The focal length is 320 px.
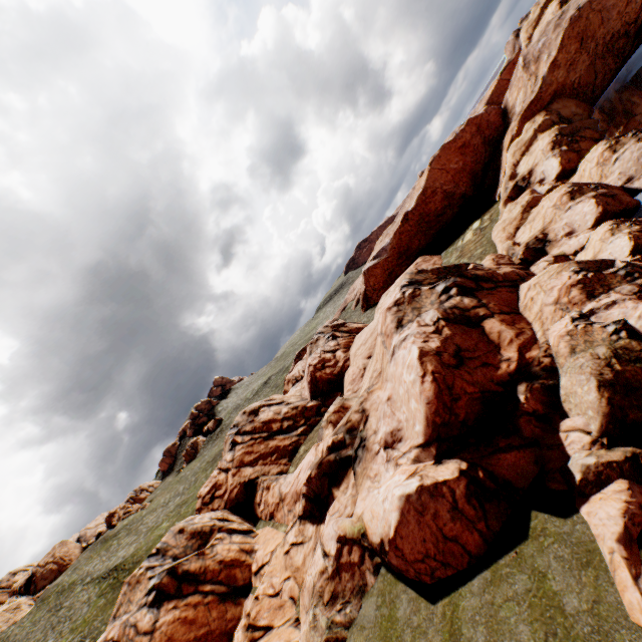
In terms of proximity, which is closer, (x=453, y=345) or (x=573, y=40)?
(x=453, y=345)

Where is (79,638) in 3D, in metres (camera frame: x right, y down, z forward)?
(-27.34, 35.98, 36.38)

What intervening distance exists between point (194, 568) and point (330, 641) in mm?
13165

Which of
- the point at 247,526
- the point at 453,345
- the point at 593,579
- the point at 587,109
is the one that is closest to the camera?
the point at 593,579

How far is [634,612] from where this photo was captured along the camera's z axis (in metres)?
7.75

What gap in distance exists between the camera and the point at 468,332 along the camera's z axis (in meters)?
16.8

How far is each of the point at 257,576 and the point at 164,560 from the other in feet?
25.6

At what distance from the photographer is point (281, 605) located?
17453 millimetres

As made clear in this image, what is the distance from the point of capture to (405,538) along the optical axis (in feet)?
42.8

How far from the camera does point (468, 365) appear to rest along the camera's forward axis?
1531 centimetres

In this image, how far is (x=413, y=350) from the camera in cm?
1619

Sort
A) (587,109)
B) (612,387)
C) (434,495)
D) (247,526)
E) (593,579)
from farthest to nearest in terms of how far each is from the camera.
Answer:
(587,109) → (247,526) → (434,495) → (612,387) → (593,579)

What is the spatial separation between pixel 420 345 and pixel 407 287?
7.45 m

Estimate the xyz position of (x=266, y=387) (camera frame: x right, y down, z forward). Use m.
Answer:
(-12.53, 15.29, 73.56)

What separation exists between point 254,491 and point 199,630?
1232 cm

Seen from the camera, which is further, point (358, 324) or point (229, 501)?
point (358, 324)

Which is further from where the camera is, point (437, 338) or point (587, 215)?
point (587, 215)

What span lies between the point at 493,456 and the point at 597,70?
143 feet

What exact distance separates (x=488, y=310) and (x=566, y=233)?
970 cm

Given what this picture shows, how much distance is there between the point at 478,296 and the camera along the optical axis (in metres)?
18.4

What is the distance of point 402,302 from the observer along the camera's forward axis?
854 inches

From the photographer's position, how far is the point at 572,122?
33.5 metres

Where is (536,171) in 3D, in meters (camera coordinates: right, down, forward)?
(20.76, -14.47, 30.97)
